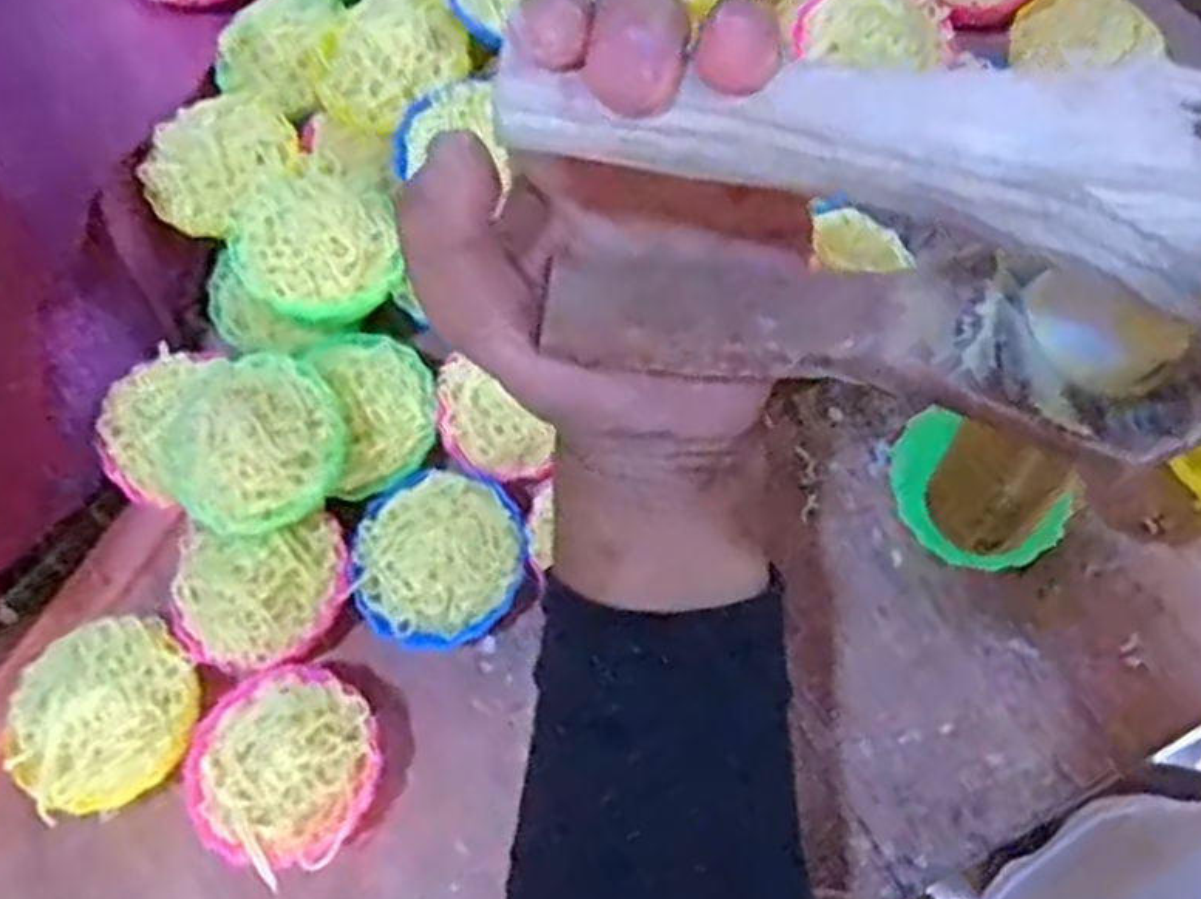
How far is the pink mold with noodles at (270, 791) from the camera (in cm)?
38.4
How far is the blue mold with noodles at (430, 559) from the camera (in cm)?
41.2
